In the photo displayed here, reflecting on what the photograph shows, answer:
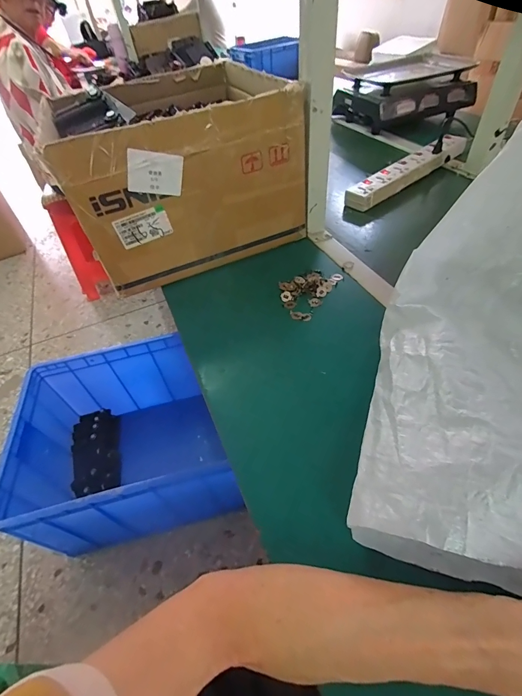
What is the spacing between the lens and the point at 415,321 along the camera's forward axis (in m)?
0.417

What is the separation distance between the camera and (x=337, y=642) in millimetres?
227

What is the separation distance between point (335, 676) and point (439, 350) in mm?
289

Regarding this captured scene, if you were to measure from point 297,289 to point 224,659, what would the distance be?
18.12 inches

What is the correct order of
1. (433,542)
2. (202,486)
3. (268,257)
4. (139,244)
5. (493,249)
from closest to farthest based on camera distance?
1. (433,542)
2. (493,249)
3. (139,244)
4. (268,257)
5. (202,486)

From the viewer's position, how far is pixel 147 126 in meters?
0.439

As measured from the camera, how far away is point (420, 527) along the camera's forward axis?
24.3 cm

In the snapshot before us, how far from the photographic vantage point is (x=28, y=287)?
217.1cm

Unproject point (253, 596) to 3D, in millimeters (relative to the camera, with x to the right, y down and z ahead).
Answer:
(-6, 187, 252)

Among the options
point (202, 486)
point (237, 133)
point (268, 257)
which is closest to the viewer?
point (237, 133)

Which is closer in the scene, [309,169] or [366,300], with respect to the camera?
[366,300]

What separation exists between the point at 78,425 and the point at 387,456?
1240mm

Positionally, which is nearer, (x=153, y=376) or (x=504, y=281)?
(x=504, y=281)

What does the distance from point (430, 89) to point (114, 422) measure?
1.521m

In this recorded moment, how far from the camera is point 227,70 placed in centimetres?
74.9

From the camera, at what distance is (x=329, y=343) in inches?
18.72

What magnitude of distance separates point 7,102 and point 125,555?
169.9 centimetres

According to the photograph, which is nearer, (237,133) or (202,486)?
(237,133)

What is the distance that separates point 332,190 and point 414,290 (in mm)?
481

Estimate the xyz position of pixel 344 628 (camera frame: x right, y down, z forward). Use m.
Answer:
(0.057, 0.192, 0.230)

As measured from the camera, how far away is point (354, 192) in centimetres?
71.9

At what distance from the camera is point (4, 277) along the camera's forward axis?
228.7 cm

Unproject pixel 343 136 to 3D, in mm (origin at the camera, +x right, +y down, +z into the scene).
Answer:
(294, -756, 1192)
